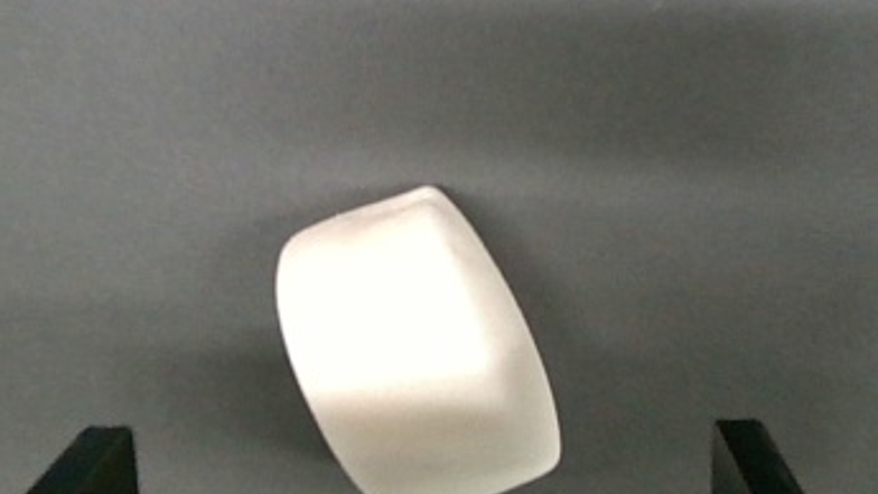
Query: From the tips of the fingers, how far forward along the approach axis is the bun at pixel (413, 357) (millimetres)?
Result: Something like 8 millimetres.
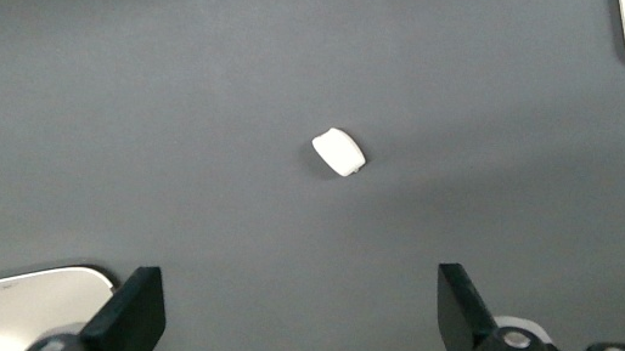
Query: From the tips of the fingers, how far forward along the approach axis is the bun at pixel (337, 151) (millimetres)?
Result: Something like 386 millimetres.
